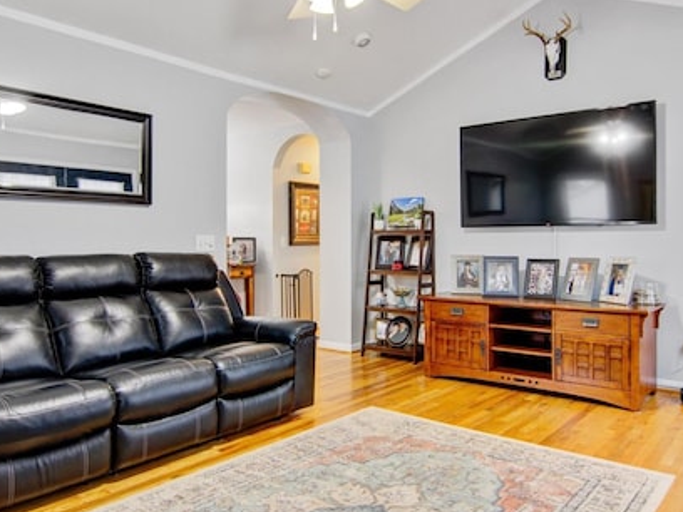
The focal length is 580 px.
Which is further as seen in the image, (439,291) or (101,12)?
(439,291)

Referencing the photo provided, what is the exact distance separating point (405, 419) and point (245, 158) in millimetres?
4436

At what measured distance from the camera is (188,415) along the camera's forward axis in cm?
307

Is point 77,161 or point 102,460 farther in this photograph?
point 77,161

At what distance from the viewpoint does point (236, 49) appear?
14.0 ft

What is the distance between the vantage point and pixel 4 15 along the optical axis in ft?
10.9

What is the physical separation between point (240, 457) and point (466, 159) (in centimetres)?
329

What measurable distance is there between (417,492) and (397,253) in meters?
3.27

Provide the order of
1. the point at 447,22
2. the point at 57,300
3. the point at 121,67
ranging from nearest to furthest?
the point at 57,300 → the point at 121,67 → the point at 447,22

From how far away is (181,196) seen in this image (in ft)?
14.0

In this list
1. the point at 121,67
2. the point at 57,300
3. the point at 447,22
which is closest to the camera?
the point at 57,300

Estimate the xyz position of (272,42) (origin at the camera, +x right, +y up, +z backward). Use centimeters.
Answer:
(-52, 162, -430)

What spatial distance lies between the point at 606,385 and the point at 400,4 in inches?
111

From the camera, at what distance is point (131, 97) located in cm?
396

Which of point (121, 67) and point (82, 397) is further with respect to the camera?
point (121, 67)

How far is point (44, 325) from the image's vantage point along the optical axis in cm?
314

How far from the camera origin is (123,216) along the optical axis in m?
3.94

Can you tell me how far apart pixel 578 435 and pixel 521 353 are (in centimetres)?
111

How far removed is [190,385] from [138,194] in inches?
62.6

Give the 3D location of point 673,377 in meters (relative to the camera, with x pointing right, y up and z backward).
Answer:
(2.45, -0.89, -4.23)

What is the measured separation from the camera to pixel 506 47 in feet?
16.3

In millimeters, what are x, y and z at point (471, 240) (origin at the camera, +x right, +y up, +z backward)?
(1194, 150, -5266)

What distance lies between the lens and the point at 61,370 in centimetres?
312
